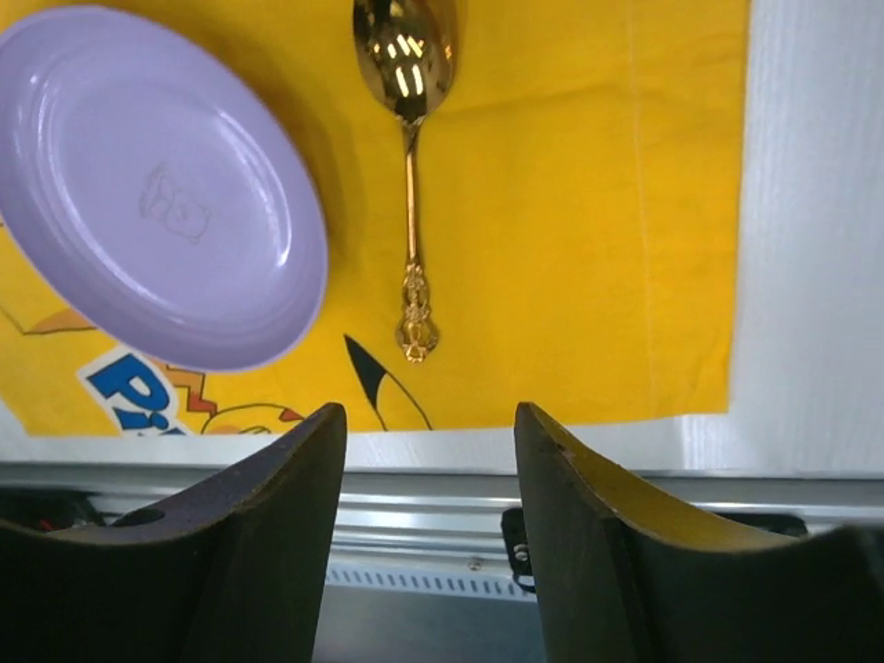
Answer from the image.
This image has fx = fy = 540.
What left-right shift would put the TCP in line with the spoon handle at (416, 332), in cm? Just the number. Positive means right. -1.1
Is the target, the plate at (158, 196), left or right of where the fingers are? left
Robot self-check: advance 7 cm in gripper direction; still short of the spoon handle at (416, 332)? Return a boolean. True
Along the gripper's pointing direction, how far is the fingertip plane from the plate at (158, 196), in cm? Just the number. 17.4
